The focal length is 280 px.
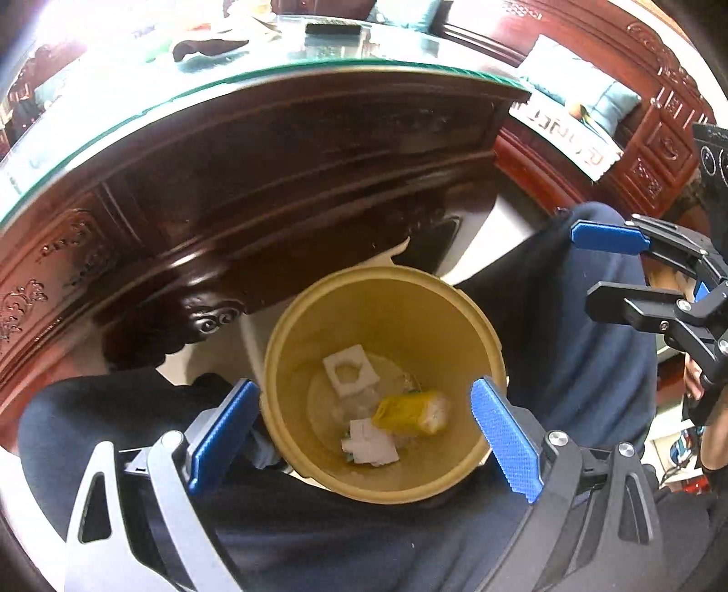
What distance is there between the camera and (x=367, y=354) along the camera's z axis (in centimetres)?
52.9

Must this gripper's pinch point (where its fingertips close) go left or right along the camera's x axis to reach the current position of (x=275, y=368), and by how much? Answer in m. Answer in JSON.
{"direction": "left", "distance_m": 0.095}

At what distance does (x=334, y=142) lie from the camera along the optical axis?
21.9cm

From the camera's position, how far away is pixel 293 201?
24.7 centimetres

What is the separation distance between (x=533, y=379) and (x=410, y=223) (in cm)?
26.5

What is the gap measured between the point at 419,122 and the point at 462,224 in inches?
9.68

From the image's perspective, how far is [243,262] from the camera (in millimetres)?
254

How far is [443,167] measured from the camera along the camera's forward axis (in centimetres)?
33.2

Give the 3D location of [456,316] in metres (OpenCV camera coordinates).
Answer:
(0.123, 0.016, 0.367)

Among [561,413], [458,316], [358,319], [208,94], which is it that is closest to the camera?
[208,94]

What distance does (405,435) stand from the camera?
0.44 m

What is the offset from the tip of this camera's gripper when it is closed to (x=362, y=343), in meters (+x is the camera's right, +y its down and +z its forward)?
(-0.006, 0.039, 0.392)

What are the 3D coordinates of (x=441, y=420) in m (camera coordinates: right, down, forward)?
(0.119, 0.184, 0.406)

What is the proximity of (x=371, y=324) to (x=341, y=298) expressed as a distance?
0.12 m

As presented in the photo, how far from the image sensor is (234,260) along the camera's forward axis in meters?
0.25

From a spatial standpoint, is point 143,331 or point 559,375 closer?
point 143,331

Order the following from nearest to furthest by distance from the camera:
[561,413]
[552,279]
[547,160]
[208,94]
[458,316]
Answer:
[208,94] → [561,413] → [552,279] → [458,316] → [547,160]

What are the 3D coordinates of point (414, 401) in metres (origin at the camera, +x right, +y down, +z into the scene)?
(0.079, 0.157, 0.430)

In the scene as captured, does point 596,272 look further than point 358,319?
No

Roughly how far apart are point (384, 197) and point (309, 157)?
0.384 feet

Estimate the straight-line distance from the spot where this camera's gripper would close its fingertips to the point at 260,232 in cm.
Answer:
18.2

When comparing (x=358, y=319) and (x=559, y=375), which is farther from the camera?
(x=358, y=319)

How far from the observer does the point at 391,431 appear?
1.432 feet

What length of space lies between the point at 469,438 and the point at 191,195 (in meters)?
0.39

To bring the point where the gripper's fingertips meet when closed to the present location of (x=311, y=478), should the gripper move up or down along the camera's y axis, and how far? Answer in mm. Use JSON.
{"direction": "down", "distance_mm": 137}

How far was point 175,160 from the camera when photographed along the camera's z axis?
14.0cm

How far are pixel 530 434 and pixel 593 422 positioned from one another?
0.24 m
